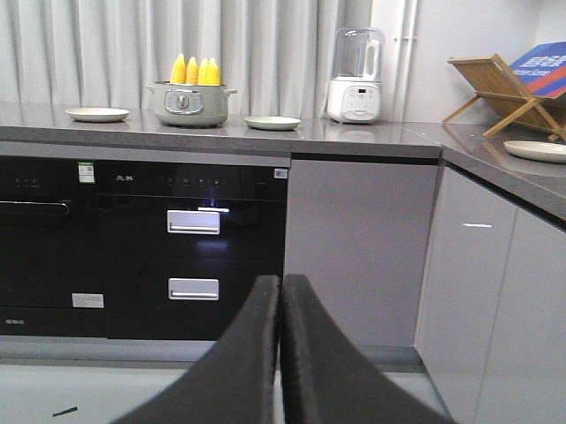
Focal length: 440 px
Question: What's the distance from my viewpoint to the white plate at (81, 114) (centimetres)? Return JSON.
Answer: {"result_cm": 140.0}

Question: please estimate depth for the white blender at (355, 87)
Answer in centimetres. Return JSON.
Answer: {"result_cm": 169.3}

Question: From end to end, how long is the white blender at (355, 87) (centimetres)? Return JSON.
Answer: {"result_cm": 35.7}

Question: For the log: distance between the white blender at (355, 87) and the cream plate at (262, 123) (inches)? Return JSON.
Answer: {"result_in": 18.1}

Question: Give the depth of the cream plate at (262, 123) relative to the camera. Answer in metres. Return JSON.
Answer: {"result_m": 1.446}

